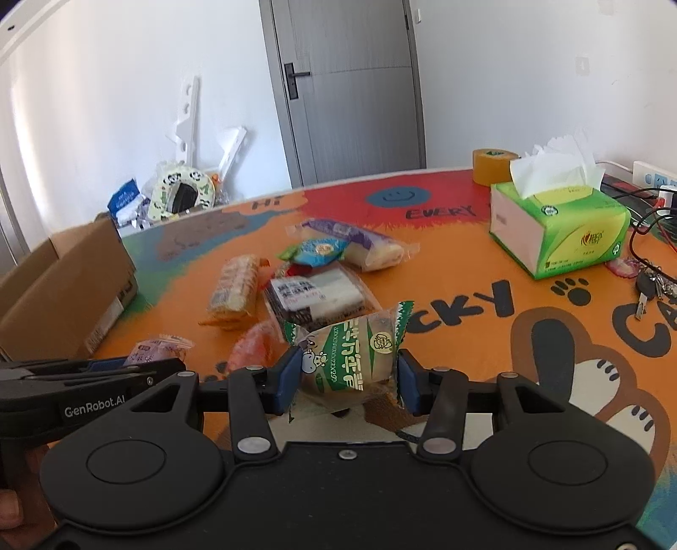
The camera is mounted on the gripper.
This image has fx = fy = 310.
| the spot at <276, 53> depth estimate | 1.460 m. |
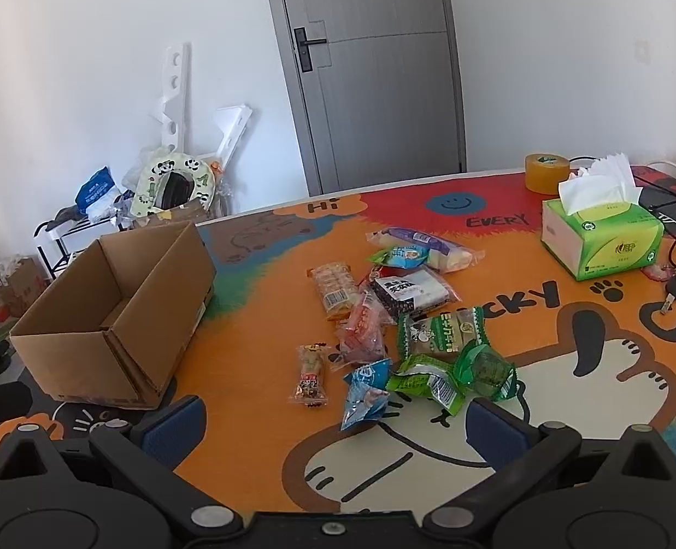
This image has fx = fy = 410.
| the spot at <636, 227> depth estimate | 0.368 m. |
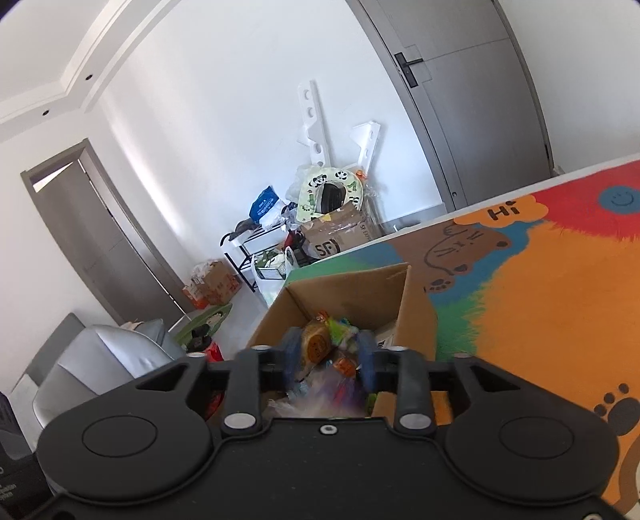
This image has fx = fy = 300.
| the spot at <402, 422> depth estimate | 0.057 m. |
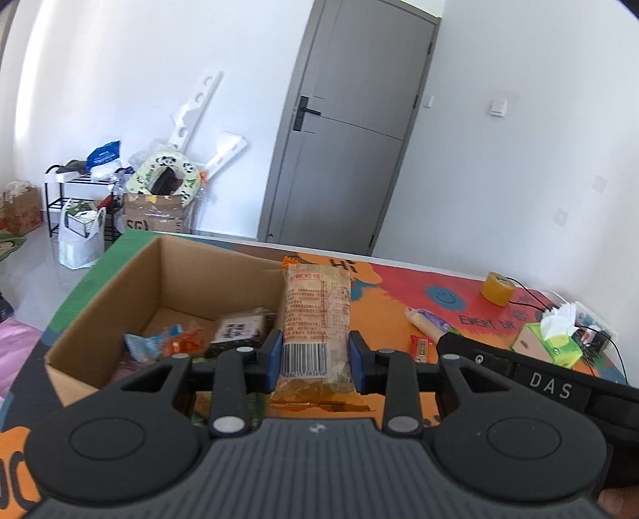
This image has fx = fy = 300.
| the spot at <161, 292> depth estimate | 0.321 m. |
